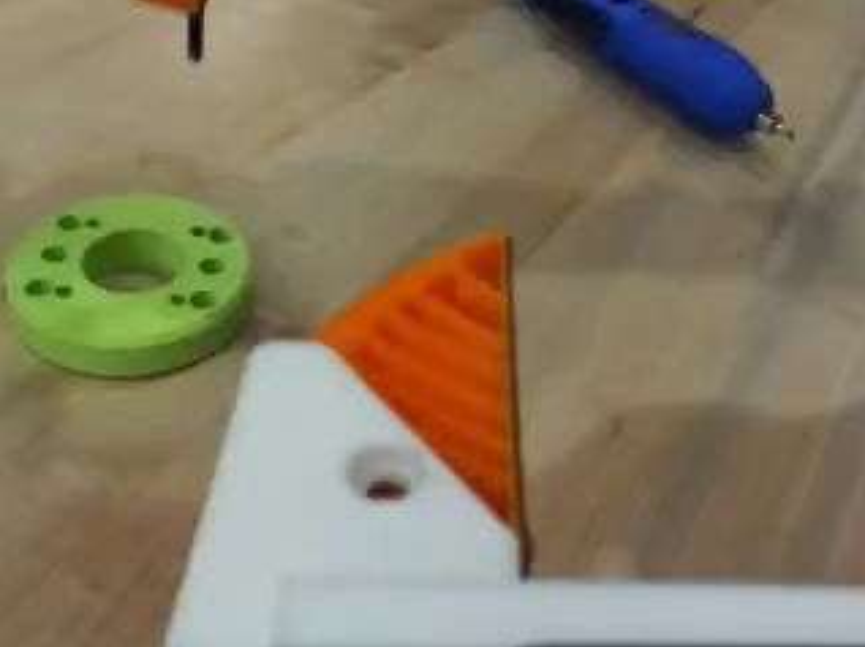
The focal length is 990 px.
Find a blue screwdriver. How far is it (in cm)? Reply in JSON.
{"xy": [667, 58], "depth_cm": 55.2}
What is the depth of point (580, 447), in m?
0.364
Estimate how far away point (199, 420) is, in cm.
34.7
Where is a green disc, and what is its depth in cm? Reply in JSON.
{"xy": [129, 270], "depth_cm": 39.5}
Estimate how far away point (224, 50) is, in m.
0.548
